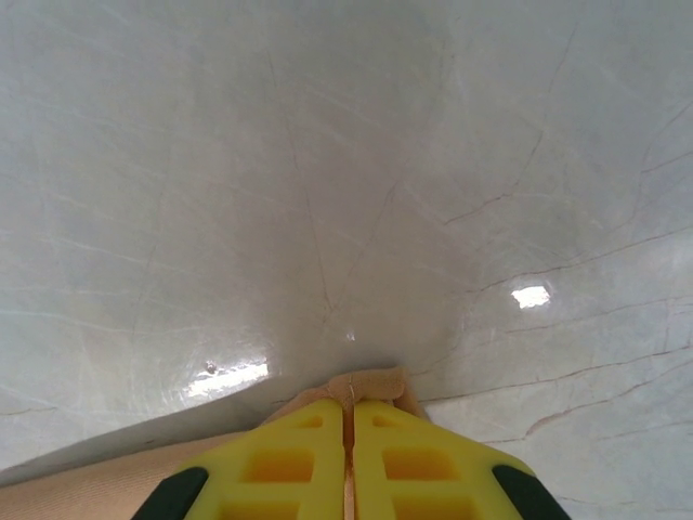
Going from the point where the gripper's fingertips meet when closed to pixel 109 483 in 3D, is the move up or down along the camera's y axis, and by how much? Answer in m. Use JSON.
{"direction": "down", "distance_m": 0.020}

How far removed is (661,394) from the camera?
9.3cm

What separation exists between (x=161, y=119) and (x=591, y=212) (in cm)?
7.8

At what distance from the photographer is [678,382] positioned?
92mm

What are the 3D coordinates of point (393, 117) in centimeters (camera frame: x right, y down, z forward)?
(0.9, -2.4, 7.1)

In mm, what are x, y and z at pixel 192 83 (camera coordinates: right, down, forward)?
(-25, -29, 70)

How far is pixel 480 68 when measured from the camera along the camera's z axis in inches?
2.66

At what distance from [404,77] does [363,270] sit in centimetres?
3.5

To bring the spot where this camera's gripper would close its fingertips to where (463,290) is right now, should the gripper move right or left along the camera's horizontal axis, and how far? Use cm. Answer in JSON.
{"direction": "right", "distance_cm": 2.3}

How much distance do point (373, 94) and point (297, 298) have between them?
0.04 m

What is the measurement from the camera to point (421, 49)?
67mm

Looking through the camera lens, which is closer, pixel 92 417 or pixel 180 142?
pixel 180 142

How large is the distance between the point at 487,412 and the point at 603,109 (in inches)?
2.59

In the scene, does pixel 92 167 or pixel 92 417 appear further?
pixel 92 417

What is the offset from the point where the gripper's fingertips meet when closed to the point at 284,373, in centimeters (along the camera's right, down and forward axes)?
(-1.4, -1.0, 0.1)

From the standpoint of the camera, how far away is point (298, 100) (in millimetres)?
70

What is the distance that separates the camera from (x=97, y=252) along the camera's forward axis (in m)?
0.08

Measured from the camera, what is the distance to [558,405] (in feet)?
0.31

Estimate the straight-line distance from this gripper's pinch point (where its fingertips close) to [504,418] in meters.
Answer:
0.04

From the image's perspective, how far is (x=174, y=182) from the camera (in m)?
0.08

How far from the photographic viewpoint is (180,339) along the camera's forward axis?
91mm

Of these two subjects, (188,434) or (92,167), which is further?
(188,434)

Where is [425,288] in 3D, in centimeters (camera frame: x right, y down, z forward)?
(1.6, 0.5, 8.4)
